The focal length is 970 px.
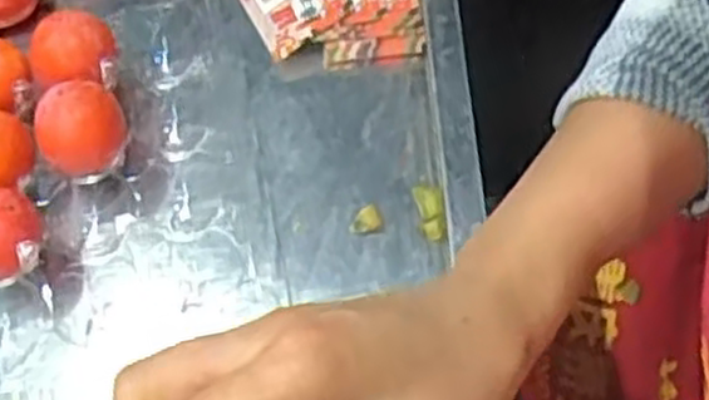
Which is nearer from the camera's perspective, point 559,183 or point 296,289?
point 559,183

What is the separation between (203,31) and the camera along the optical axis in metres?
0.535

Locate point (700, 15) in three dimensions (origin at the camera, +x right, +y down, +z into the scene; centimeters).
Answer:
(13.7, -7.3, 38.7)

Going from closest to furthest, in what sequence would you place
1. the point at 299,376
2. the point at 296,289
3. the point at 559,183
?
the point at 299,376 < the point at 559,183 < the point at 296,289

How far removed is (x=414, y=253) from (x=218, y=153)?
0.392 feet

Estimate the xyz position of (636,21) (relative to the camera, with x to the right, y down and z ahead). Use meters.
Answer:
(0.115, -0.073, 0.398)

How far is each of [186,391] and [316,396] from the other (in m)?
0.044

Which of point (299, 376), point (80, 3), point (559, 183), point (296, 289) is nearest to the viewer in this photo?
point (299, 376)

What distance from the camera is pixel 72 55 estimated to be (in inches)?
19.48

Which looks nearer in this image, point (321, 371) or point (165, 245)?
point (321, 371)

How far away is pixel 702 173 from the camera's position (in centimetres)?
39.6

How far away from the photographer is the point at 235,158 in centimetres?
50.7

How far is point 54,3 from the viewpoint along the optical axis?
582 millimetres

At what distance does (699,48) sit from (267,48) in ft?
0.793

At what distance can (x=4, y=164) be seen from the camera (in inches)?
18.70

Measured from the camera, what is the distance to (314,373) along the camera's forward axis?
1.003 feet

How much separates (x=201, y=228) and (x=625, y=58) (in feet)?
0.724

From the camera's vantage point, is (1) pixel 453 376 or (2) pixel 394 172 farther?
(2) pixel 394 172

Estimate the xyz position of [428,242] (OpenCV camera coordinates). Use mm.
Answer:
(36, 21, 468)

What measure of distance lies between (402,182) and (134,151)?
5.46 inches

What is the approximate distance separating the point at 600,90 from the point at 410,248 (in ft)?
0.410

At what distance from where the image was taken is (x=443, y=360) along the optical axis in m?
0.321

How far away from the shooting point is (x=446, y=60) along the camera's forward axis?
500 millimetres
